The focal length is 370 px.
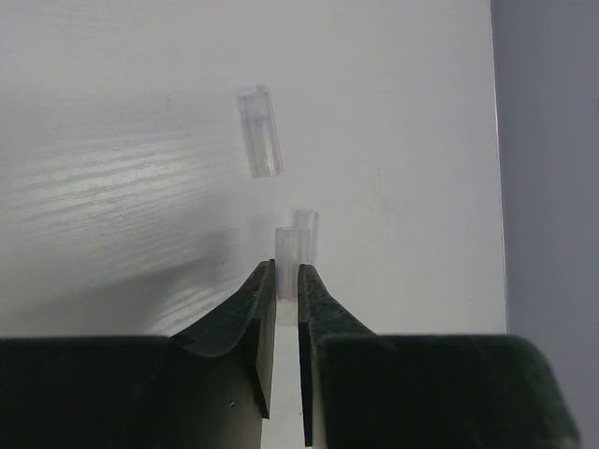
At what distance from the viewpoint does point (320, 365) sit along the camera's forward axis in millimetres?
42

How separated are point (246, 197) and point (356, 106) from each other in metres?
0.096

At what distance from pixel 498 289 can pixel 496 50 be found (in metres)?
0.268

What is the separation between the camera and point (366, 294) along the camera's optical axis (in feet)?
0.779

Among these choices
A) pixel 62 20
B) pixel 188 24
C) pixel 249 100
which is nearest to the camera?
pixel 62 20

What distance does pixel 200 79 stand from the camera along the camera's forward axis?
15.3 centimetres

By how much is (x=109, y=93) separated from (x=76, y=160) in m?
0.027

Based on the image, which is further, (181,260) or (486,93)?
(486,93)

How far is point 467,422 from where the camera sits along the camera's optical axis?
30mm

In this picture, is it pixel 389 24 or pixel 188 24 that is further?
pixel 389 24

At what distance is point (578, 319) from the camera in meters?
0.423

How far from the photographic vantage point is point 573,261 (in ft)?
1.345

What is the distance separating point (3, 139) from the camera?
11.2cm

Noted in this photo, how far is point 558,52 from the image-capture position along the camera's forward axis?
14.55 inches

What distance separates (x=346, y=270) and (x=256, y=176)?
0.085m

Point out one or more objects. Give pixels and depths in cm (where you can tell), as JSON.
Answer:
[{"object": "desk", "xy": [113, 187], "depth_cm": 13.4}, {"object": "clear cap", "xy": [288, 245]}]

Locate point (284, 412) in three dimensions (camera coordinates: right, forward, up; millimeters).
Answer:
(-9, 197, -99)

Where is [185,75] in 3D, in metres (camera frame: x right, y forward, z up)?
(-0.048, 0.149, 0.063)
